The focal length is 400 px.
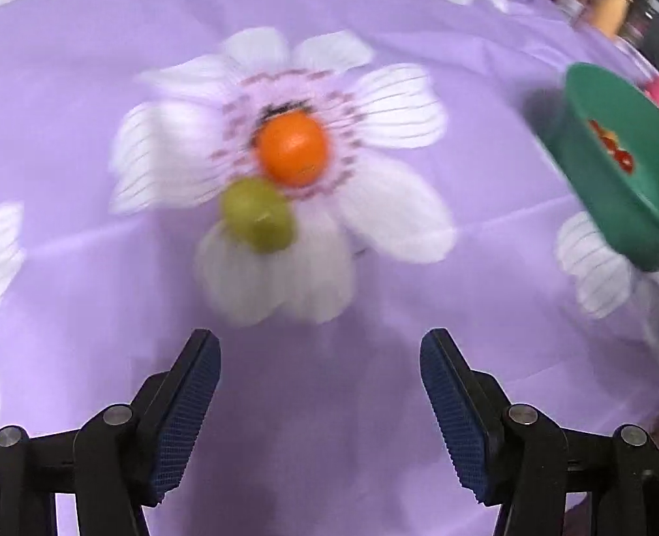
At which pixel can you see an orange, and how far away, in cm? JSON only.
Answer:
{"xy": [293, 147], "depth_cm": 21.6}

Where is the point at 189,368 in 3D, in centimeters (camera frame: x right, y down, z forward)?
(-3.5, 2.6, 9.5)

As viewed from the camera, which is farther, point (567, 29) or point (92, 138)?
point (567, 29)

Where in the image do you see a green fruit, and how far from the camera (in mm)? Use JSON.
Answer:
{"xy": [259, 217], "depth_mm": 199}

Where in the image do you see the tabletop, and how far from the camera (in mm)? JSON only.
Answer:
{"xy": [66, 111], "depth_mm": 226}

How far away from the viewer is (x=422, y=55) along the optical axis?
33.3cm

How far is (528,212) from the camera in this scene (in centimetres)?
25.3

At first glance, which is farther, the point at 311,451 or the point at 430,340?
the point at 311,451

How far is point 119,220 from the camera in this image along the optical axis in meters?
0.184

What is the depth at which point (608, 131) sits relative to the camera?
325 mm

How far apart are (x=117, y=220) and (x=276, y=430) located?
0.129 m

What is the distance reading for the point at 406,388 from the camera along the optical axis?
196 millimetres

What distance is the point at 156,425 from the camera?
74 mm

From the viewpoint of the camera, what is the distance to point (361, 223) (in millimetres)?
244

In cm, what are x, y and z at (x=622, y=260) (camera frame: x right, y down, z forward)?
(20.3, 0.0, 22.6)

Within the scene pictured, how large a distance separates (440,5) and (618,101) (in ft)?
0.807

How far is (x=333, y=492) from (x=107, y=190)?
0.190 metres

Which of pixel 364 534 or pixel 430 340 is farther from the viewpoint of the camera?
pixel 364 534

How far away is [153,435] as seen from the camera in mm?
72

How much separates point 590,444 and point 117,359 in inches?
7.09
